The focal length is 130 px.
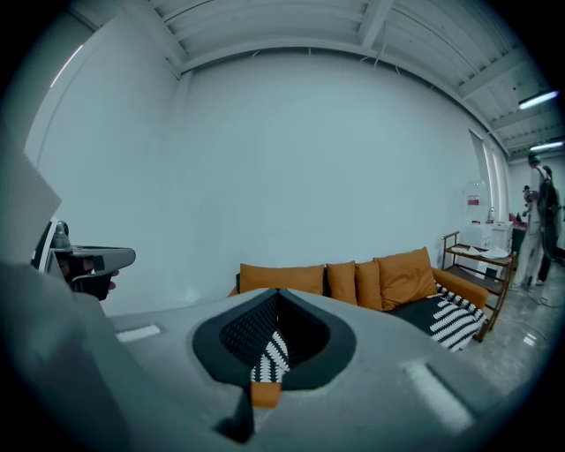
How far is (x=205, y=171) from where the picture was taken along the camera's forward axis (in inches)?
35.21

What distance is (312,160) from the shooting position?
857mm

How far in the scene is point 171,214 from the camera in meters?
0.917

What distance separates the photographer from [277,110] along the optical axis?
0.844 m

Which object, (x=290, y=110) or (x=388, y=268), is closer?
(x=388, y=268)

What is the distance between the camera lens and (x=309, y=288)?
2.328 feet

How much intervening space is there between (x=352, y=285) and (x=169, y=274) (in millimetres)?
1415

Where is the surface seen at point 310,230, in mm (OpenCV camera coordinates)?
(199, 49, 883)

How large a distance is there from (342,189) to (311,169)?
0.852 ft

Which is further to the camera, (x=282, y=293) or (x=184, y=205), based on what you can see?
(x=184, y=205)

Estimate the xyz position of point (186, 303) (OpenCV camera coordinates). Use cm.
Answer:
(-78.4, 66.6, 88.3)

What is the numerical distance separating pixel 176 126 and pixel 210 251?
1.177 meters

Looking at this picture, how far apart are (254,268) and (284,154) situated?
794 millimetres

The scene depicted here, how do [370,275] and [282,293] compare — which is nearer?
[282,293]

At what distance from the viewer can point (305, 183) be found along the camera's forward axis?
2.853 feet

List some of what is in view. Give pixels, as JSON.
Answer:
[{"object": "person", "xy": [536, 220]}]

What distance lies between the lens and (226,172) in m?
0.890

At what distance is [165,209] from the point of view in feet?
2.983
